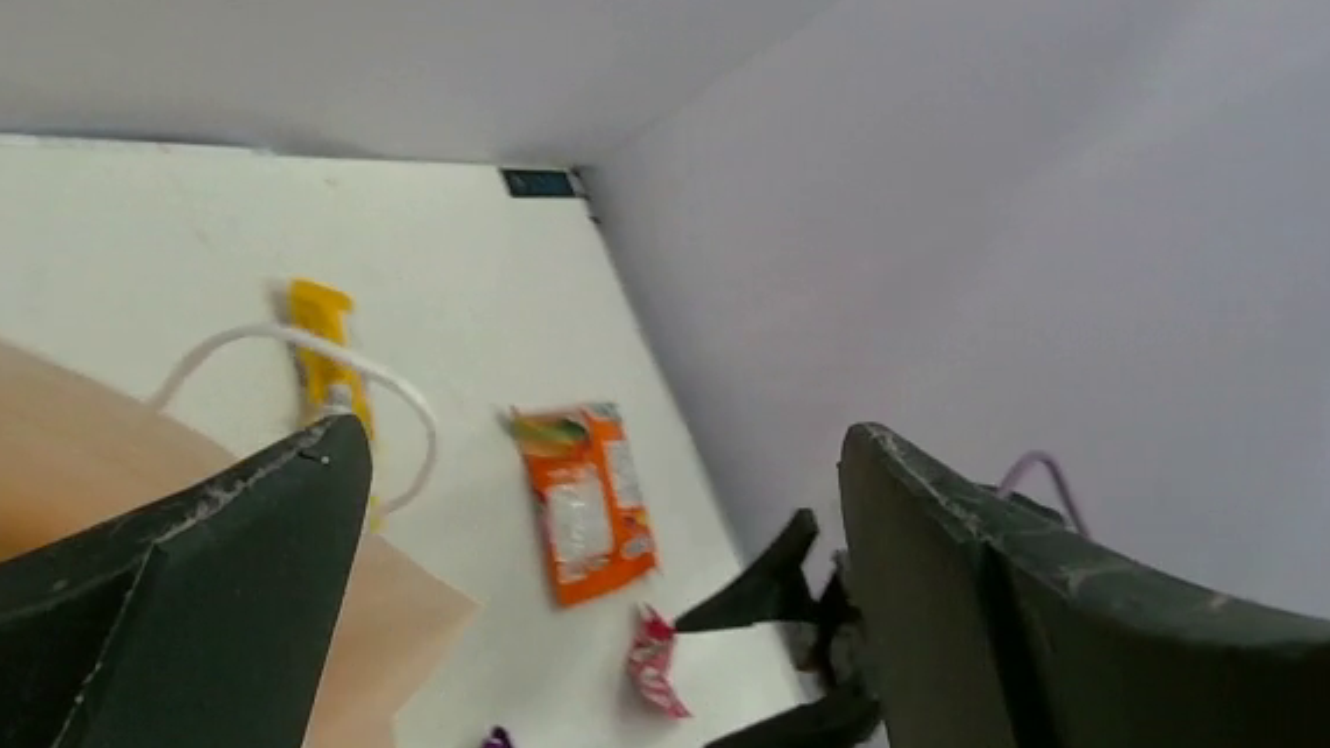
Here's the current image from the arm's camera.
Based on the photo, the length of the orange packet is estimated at 16.1 cm.
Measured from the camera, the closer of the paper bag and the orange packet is the paper bag.
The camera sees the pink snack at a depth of 74.8 cm.
